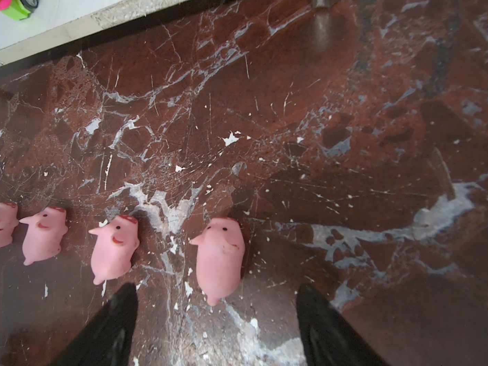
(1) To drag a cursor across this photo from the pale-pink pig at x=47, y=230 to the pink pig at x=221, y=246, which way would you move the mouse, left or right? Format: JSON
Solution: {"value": "right"}
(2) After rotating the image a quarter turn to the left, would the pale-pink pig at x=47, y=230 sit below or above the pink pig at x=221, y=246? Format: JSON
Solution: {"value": "below"}
